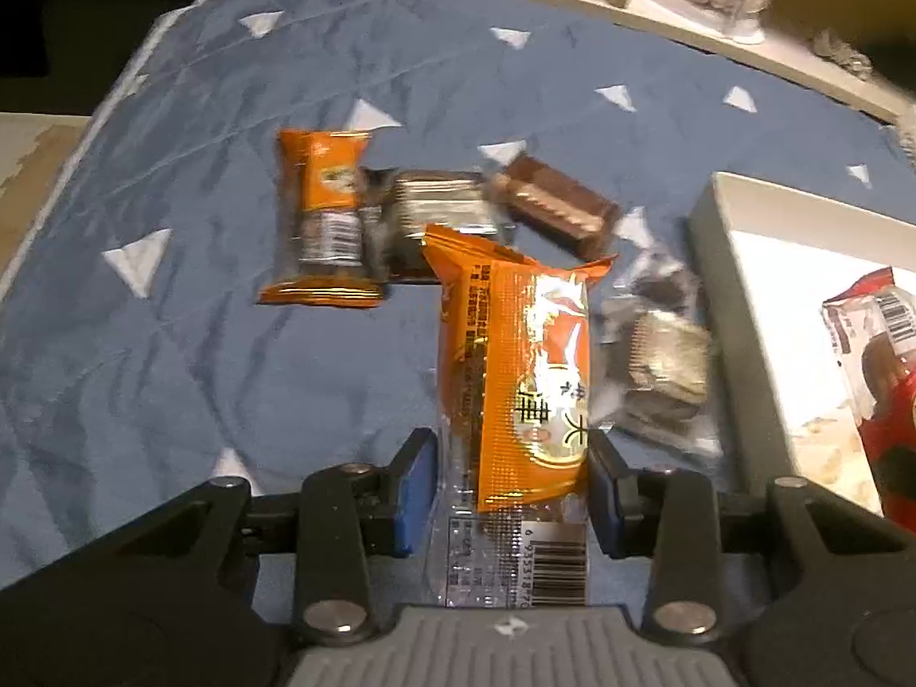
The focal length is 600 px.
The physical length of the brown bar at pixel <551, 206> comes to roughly 9 cm.
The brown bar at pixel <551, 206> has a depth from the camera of 38 cm.
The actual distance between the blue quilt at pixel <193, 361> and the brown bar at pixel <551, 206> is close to 24 cm.
